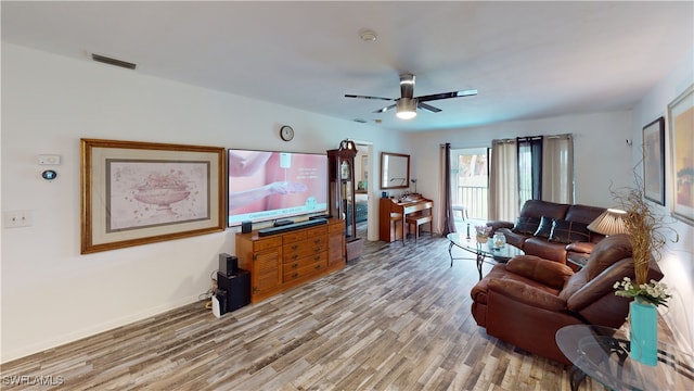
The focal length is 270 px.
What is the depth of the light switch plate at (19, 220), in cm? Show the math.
Edge pixels: (2, 220), (32, 217)
Real size ~ 23.5 cm
Size in pixels = sqrt((32 - 2)**2 + (220 - 217)**2) = 30 px
Distance = focal length * real size / size in pixels = 270 * 23.5 / 30 = 211.5 cm
